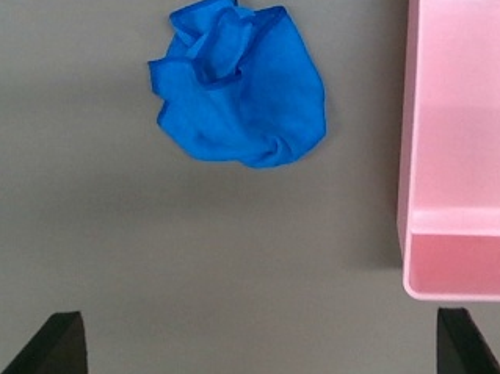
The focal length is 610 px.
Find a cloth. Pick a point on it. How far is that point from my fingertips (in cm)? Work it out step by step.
Where the fingertips would meet: at (261, 321), depth ~ 16.4 cm
Cloth: at (237, 79), depth ~ 49.8 cm
Ahead = object depth - fingertip depth = 49.8 - 16.4 = 33.4 cm
Right of the fingertips ~ -4.2 cm
Down from the fingertips ~ -7.8 cm
Distance = sqrt(ahead**2 + right**2 + down**2) = sqrt(33.4**2 + (-4.2)**2 + (-7.8)**2) = 34.6 cm
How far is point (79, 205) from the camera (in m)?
0.55
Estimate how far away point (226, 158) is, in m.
0.52
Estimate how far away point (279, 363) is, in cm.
57.0
